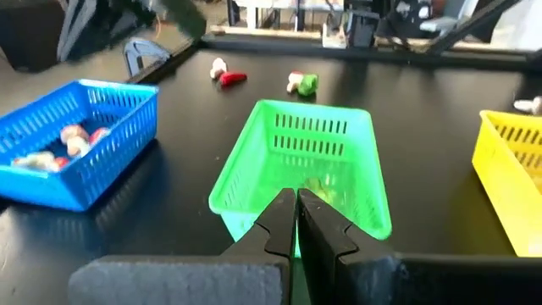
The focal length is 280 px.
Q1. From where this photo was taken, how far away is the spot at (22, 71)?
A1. 2.691 meters

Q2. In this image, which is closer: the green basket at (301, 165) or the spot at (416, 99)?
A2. the green basket at (301, 165)

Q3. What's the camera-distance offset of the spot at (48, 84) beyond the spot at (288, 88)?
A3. 2.039 meters

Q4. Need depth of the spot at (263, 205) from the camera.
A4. 0.240 meters

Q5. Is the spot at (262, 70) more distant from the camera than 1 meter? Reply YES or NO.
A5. NO

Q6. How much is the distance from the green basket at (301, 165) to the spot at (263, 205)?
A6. 0.069 meters

